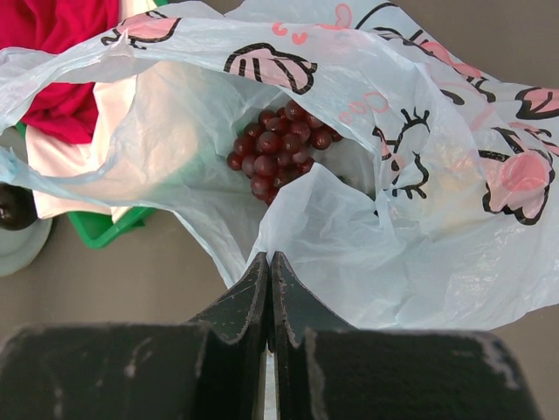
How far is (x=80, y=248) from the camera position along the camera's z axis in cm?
47.4

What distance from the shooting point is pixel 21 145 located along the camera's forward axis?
0.477 meters

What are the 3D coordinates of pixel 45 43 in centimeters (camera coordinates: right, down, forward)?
(-27.9, -20.2, 40.4)

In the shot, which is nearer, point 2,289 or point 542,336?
point 542,336

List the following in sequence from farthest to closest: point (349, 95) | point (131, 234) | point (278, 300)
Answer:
point (131, 234) > point (349, 95) > point (278, 300)

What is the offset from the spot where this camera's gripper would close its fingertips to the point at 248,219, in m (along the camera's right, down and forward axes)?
(-0.031, -0.013, 0.231)

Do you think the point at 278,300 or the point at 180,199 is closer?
the point at 278,300

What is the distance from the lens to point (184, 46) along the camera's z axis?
17.3 cm

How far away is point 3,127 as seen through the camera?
184 millimetres

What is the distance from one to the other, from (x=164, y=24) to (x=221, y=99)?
0.149 m

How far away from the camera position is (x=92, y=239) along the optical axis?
0.400m

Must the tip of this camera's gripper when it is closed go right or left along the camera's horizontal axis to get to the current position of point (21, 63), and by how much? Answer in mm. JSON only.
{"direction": "left", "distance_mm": 144}

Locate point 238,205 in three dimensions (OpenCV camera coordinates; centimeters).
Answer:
(-4.5, -0.9, 38.2)

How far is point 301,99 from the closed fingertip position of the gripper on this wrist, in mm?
90

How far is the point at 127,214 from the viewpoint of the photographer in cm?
39.6

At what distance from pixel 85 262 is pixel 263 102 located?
1.114ft

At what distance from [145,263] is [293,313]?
0.411m

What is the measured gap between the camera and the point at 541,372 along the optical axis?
1.123 ft

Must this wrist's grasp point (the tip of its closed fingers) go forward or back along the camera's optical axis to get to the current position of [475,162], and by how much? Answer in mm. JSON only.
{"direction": "forward", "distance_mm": 29}

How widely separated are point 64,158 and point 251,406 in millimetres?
452

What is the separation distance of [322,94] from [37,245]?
473 mm

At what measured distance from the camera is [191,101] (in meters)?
0.310

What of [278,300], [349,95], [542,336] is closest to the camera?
[278,300]

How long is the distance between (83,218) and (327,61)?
0.363m

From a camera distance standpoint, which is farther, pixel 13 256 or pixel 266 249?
pixel 13 256

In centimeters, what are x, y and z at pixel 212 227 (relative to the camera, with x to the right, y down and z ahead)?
(-6.9, 1.5, 35.4)

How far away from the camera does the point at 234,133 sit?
34.1 centimetres
